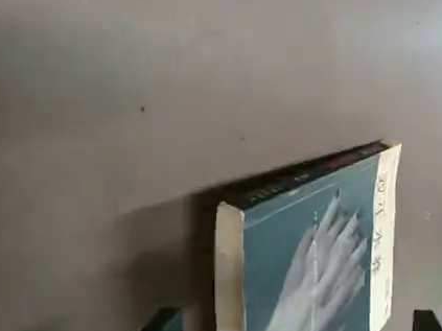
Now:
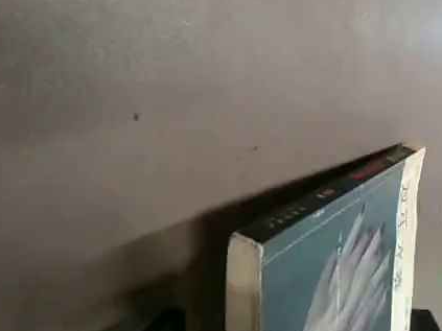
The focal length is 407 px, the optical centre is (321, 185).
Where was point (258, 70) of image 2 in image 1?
[244, 72]
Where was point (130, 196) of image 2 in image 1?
[136, 173]
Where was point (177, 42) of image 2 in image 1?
[175, 49]
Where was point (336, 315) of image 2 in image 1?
[314, 285]
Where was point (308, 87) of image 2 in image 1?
[289, 87]
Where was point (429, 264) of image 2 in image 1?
[413, 256]
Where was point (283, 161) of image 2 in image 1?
[267, 151]
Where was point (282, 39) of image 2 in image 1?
[265, 46]
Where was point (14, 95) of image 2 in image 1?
[51, 89]
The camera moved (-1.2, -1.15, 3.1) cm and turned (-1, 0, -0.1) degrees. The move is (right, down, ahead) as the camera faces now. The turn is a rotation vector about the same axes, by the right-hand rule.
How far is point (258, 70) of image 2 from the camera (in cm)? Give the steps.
Same point in image 1: (244, 72)
Lens distortion: small
Without the rotation = (244, 72) rotated by (1, 0, 0.1) degrees = (244, 64)
Parallax in x = 244 − 258 = -14 px
Pixels from centre = 244 − 321 = -77 px
Depth = (focal length × move right − pixels from centre × move ahead) ÷ parallax = (407 × (-1.2) − (-77) × 3.1) ÷ (-14) = (-488.4 − (-238.7)) ÷ (-14) = -249.7 ÷ (-14) = 17.8 cm
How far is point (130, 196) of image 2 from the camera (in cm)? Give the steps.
Same point in image 1: (136, 173)
Lens distortion: small
Without the rotation = (136, 173) rotated by (1, 0, 0.1) degrees = (136, 166)
Parallax in y = 166 − 196 = -30 px
Pixels from centre = 166 − 185 = -19 px
Depth = (focal length × move down − pixels from centre × move ahead) ÷ parallax = (407 × (-1.15) − (-19) × 3.1) ÷ (-30) = (-468.05 − (-58.9)) ÷ (-30) = -409.15 ÷ (-30) = 13.6 cm
